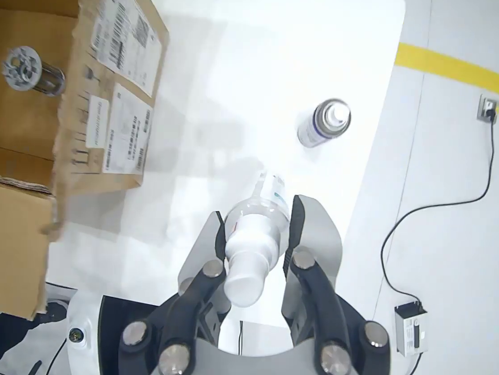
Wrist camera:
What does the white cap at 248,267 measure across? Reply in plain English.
1.5 cm
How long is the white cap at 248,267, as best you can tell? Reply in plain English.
Around 2.2 cm, longest side.
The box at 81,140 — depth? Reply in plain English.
19.7 cm.
